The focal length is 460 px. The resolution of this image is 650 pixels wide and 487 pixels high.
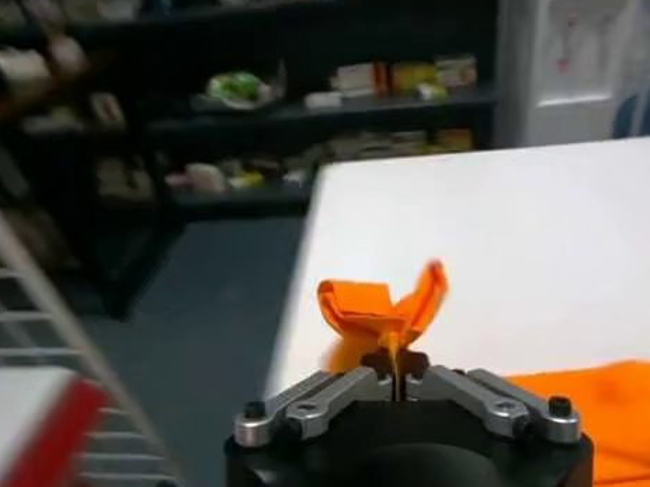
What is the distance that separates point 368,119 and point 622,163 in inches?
58.45

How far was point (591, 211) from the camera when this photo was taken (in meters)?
0.47

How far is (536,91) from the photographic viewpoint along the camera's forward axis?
147.9 centimetres

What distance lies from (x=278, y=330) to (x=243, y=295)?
239mm

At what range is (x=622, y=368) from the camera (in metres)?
0.32

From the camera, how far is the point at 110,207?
7.149 ft

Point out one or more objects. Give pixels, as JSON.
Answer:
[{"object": "cloth", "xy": [381, 308]}]

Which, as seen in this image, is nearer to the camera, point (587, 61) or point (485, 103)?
point (587, 61)

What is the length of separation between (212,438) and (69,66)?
121.3 centimetres

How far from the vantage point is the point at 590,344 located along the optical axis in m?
0.34

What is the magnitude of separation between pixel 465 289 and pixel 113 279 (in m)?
1.57

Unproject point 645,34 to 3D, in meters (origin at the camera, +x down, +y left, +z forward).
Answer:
(-0.799, -1.219, 1.638)

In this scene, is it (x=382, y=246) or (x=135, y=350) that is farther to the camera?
(x=135, y=350)

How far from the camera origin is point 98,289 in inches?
63.84

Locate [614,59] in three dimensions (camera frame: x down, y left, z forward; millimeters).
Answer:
(-593, -930, 1394)

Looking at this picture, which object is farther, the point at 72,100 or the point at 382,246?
the point at 72,100

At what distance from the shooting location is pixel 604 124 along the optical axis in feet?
4.94

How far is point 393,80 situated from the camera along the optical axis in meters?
1.78
